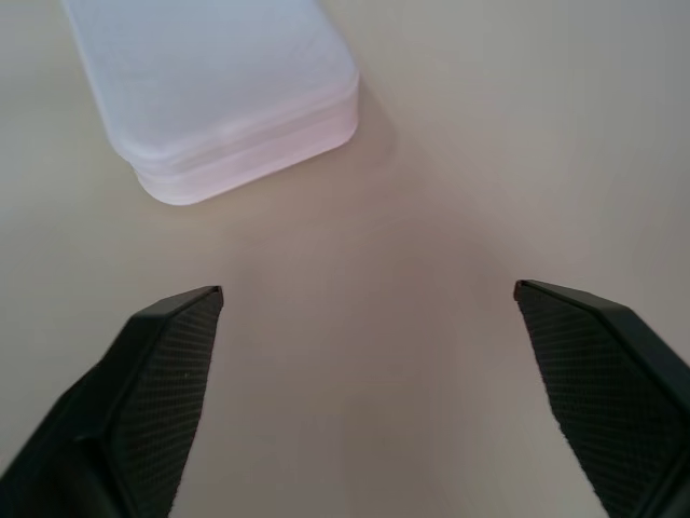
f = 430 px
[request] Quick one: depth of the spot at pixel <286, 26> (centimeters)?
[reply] 14.2
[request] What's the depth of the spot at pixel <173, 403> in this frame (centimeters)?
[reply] 7.1
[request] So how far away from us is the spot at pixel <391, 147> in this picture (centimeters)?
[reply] 16.4
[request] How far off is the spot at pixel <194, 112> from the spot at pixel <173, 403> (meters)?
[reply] 0.089
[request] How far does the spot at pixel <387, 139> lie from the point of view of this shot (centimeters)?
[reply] 16.6
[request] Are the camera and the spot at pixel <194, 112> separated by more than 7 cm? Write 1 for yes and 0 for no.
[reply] 1
